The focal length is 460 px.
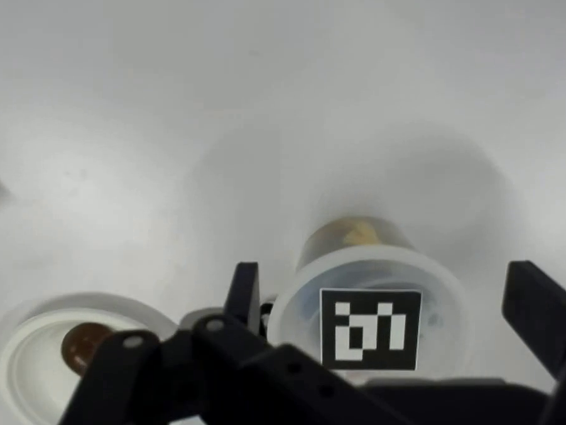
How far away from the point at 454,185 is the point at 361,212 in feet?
0.213

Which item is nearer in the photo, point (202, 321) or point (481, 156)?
point (202, 321)

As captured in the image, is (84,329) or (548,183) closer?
(548,183)

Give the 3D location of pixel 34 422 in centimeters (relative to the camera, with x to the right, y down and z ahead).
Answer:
(-20.8, 17.6, 39.0)

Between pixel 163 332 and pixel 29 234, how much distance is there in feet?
0.392

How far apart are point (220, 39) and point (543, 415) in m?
0.255

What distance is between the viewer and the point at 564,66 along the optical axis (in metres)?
0.274

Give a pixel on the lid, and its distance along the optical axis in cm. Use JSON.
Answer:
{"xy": [370, 331], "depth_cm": 26.3}

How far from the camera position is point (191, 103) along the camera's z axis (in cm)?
29.1

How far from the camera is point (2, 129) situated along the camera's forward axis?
0.303 metres

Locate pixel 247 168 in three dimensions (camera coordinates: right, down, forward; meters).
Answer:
(-0.023, -0.029, 0.308)

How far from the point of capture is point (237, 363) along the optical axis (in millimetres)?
97

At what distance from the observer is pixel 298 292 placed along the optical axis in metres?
0.258

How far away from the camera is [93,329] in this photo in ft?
1.172

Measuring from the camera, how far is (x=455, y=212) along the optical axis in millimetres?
317

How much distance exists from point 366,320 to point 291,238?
0.298 feet

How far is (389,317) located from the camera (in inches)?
10.17

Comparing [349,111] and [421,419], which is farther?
[349,111]
